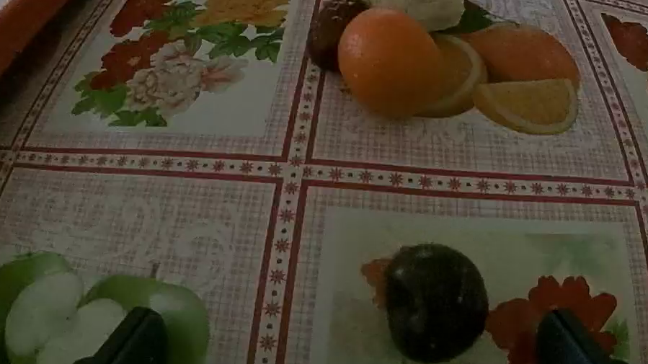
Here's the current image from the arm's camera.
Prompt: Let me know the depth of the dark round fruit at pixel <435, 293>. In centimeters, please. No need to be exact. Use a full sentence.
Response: The distance between the lens and the dark round fruit at pixel <435, 293> is 10 centimeters.

